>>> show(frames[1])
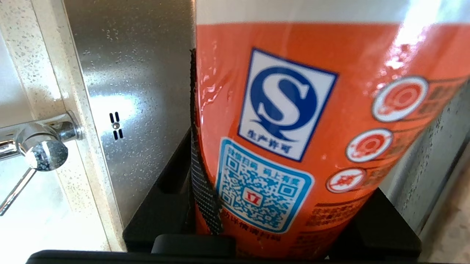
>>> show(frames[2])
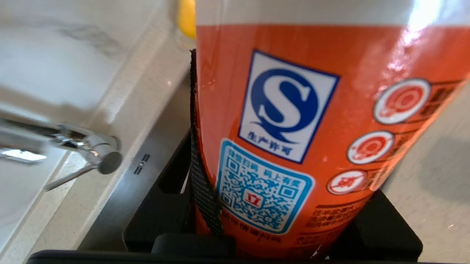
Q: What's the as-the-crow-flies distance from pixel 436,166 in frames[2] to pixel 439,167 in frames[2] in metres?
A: 0.004 metres
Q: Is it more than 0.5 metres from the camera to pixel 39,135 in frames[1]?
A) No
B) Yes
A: A) No
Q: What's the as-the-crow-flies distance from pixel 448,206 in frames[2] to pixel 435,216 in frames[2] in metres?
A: 0.018 metres
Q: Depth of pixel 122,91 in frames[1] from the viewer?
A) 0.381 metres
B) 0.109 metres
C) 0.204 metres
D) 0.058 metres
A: A) 0.381 metres
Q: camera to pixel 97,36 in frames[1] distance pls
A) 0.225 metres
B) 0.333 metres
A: B) 0.333 metres
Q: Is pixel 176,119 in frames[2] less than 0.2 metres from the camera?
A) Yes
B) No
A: B) No
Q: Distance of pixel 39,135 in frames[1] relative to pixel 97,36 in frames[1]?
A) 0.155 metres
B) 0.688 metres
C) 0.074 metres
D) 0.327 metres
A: A) 0.155 metres
